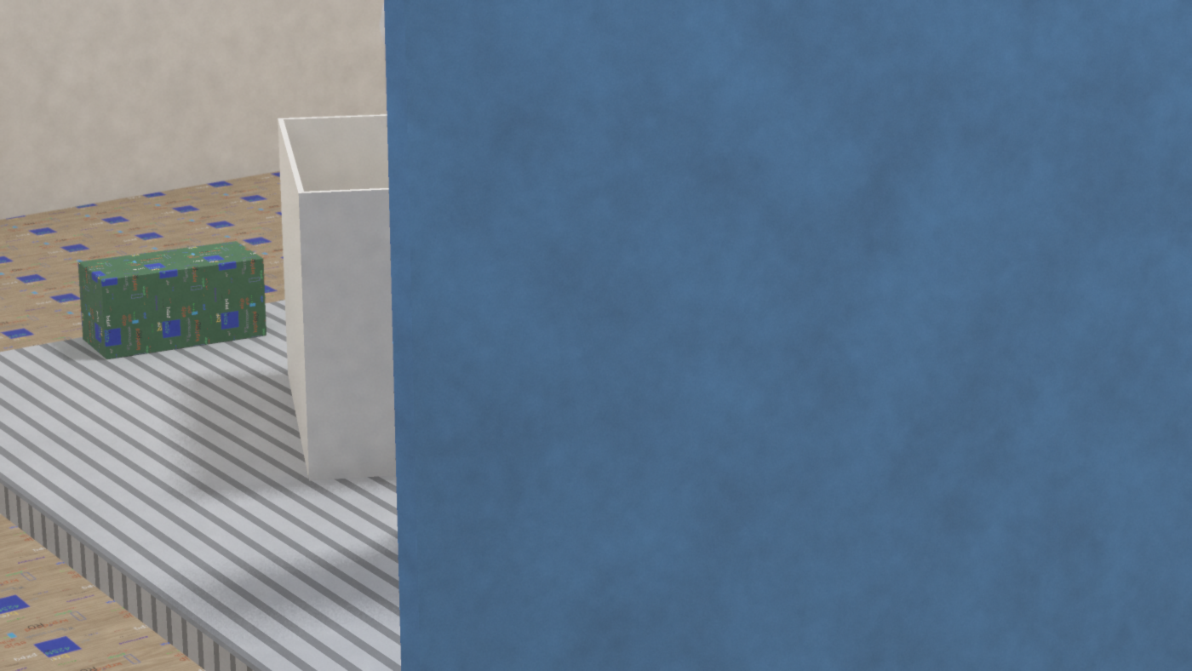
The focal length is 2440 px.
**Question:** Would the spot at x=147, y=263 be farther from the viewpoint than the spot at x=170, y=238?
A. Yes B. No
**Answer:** B. No

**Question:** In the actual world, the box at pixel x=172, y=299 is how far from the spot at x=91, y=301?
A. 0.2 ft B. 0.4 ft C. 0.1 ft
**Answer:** A. 0.2 ft

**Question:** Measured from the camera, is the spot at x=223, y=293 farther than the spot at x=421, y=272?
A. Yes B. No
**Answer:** A. Yes

